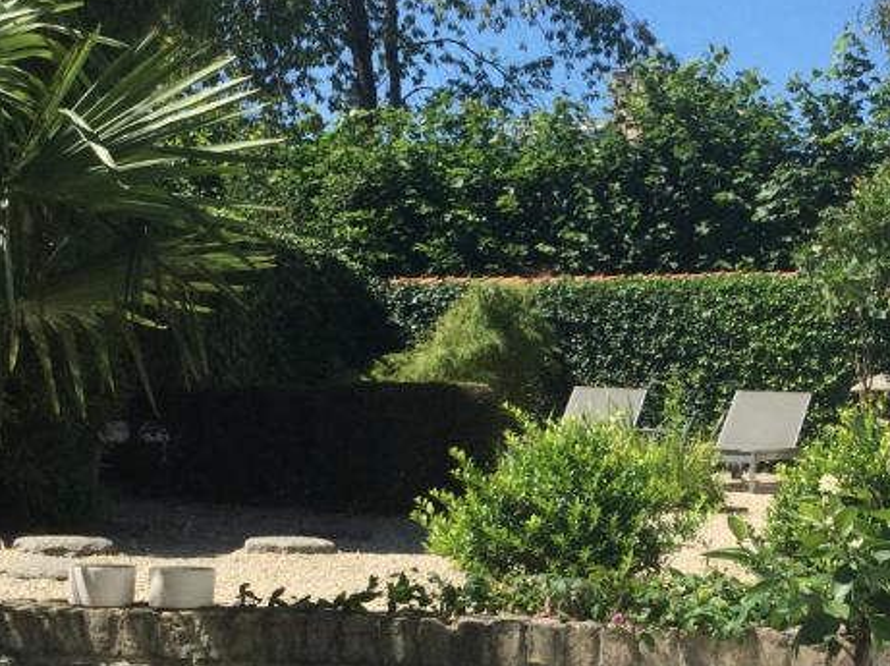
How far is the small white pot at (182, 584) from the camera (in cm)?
480.5
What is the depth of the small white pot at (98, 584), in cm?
475.8
